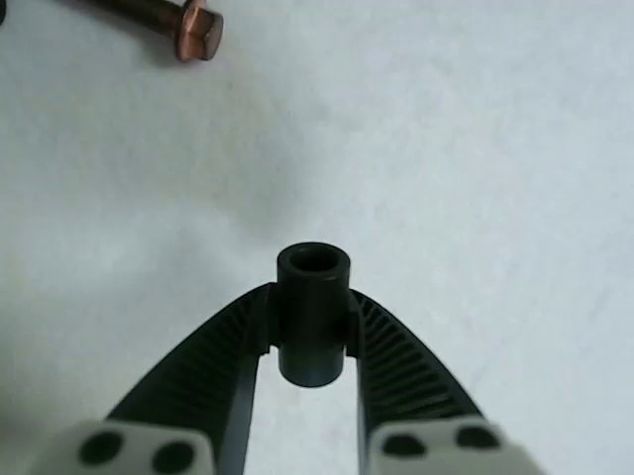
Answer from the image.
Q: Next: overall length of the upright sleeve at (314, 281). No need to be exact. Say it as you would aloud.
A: Forty-two millimetres.
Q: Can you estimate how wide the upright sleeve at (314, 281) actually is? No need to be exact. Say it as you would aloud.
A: Twenty millimetres.
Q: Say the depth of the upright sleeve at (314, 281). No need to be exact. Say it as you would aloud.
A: One hundred eleven millimetres.
